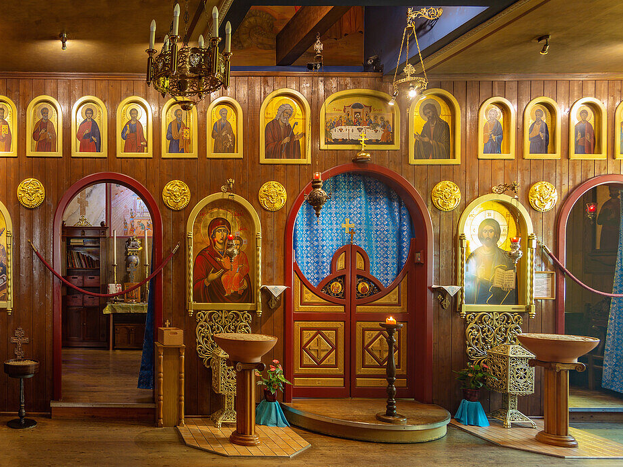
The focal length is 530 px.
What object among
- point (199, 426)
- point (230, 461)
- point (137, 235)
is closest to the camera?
point (230, 461)

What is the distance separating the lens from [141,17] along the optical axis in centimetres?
531

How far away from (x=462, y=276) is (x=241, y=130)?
136 inches

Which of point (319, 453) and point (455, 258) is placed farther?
point (455, 258)

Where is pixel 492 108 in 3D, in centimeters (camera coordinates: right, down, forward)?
(242, -168, 712)

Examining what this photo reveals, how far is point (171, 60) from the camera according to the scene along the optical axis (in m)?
3.65

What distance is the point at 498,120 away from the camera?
713cm

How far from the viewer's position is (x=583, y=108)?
7105 mm

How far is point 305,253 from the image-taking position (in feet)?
23.9

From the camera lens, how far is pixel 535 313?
23.1ft

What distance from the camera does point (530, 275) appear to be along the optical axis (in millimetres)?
6946

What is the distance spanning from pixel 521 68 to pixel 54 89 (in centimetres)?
607

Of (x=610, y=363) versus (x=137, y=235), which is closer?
(x=610, y=363)

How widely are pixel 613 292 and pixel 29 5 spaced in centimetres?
779

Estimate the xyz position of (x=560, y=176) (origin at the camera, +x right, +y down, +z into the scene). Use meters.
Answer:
(3.30, -0.75, 7.06)

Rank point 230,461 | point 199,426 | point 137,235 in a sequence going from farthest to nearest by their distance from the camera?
point 137,235 → point 199,426 → point 230,461

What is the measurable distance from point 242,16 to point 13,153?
3.62 m

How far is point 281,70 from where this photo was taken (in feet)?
23.0

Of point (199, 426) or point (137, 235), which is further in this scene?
point (137, 235)

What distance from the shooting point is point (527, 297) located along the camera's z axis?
6946 millimetres

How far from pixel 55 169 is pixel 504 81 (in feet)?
19.7

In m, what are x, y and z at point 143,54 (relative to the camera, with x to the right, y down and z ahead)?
(-1.99, -2.12, 6.28)

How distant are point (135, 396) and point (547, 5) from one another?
6.79 m
